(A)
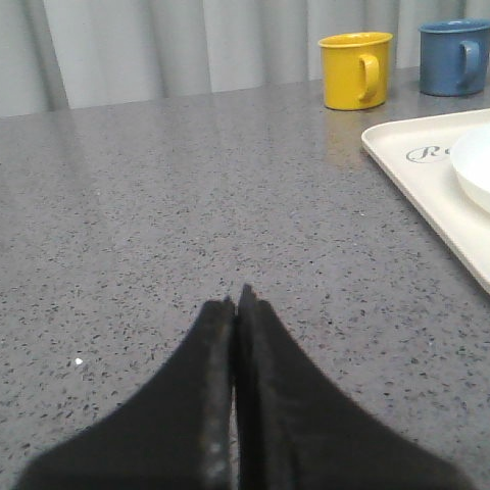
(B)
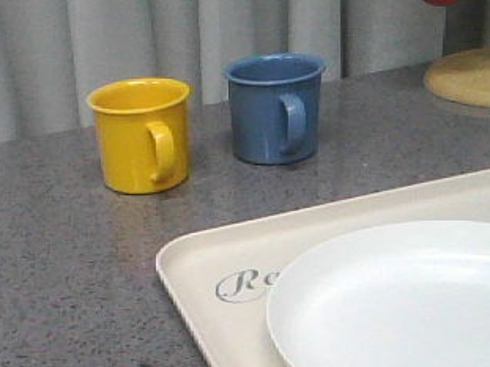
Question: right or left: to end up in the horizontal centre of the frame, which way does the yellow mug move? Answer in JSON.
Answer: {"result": "right"}

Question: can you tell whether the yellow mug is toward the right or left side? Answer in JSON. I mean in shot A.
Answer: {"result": "right"}

